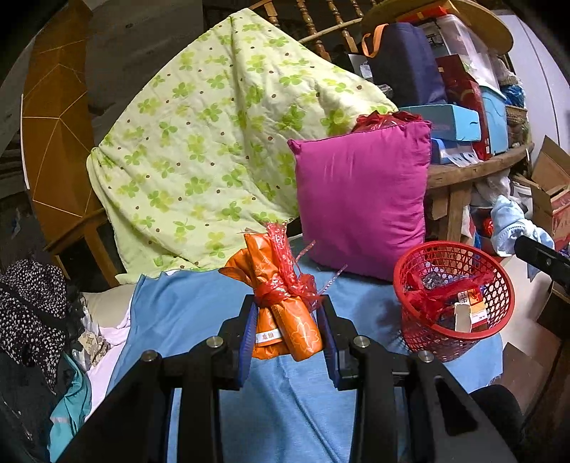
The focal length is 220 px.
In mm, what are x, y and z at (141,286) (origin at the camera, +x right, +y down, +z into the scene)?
(-539, 158, 686)

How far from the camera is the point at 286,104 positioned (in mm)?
685

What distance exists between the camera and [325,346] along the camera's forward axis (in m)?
0.091

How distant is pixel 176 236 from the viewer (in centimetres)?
90.5

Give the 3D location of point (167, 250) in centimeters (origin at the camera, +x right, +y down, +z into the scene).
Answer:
(-56.0, 3.2, 94.5)

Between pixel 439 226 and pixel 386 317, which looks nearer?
pixel 386 317

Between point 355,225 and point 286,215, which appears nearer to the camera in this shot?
point 355,225

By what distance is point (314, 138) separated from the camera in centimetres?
69.7

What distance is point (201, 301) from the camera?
665 millimetres

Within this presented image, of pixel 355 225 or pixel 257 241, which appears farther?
pixel 355 225

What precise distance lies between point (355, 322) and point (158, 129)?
3.904 ft

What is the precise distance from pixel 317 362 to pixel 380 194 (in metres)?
0.351

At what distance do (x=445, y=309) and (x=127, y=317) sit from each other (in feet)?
3.061

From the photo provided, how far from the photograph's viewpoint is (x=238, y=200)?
102.4 cm

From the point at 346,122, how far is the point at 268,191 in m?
0.524

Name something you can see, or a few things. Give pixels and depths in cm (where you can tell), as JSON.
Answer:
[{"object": "red basket", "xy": [499, 281]}, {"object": "blue sheet", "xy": [185, 313], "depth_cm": 62.3}]

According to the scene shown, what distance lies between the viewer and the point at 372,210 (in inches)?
16.79

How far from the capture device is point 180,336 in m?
0.526
